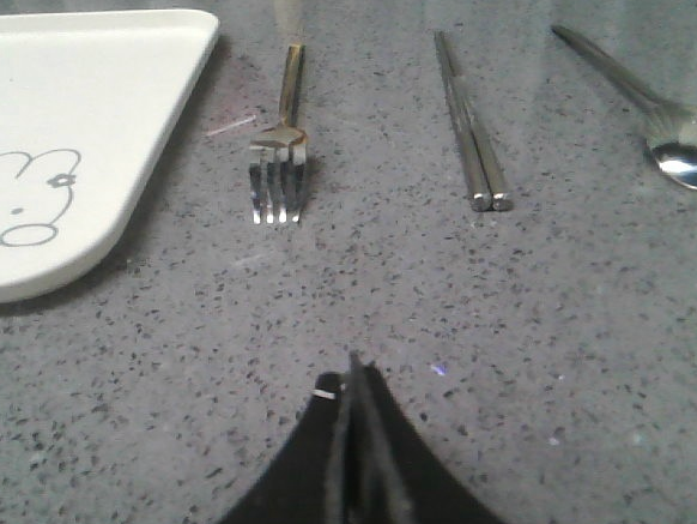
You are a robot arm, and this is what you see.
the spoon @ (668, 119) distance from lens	25.2 cm
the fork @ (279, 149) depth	22.6 cm
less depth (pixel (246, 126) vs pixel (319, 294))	pixel (319, 294)
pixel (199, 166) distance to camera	25.4 cm
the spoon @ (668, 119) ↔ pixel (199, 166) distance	20.1 cm
